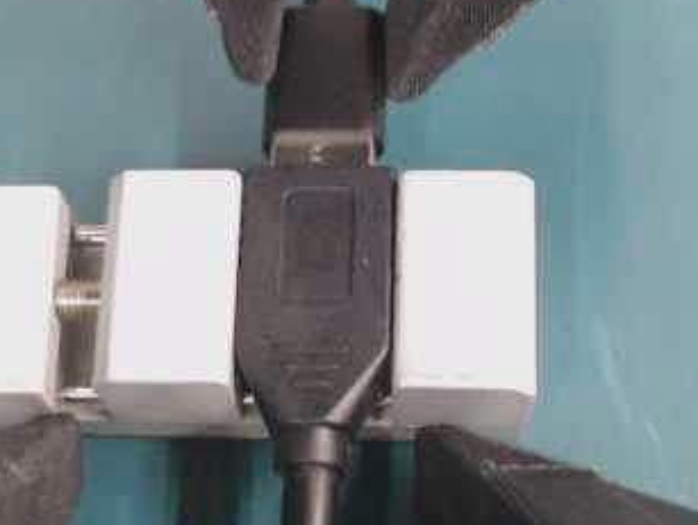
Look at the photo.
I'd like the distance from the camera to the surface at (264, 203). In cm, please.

Maybe 15.3 cm.

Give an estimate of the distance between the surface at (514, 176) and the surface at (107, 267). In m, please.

Roughly 0.043 m in a straight line.

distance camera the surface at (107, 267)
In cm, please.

About 15.2 cm.

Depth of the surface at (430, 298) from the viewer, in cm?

14.7 cm.

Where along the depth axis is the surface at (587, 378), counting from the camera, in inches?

Approximately 6.7 in.

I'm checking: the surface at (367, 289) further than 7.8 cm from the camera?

Yep.

